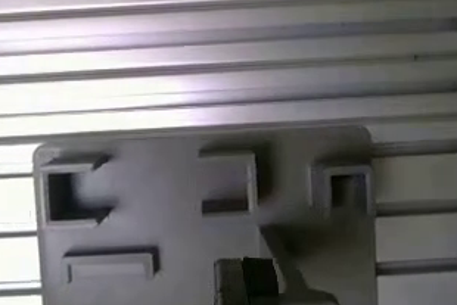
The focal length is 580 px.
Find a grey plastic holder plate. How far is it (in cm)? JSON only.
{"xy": [142, 212], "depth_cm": 37.4}
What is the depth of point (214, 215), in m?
0.359
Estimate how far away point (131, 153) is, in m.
0.373
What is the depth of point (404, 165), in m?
0.379
